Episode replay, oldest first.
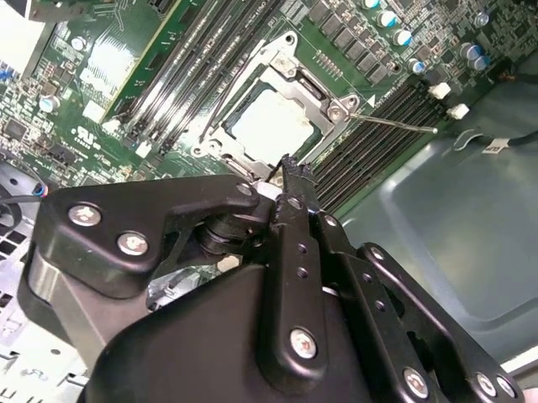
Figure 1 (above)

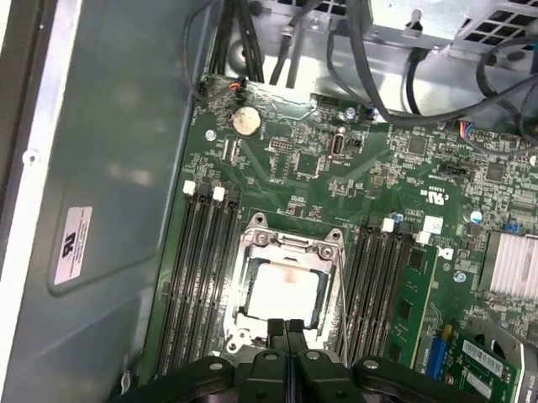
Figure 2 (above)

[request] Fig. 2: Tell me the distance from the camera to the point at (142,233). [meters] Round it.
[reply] Looks like 0.20 m.
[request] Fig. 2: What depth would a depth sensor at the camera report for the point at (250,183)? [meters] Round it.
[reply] 0.24 m from the camera.
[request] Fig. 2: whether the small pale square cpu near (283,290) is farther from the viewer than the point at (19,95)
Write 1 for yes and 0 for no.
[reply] 1
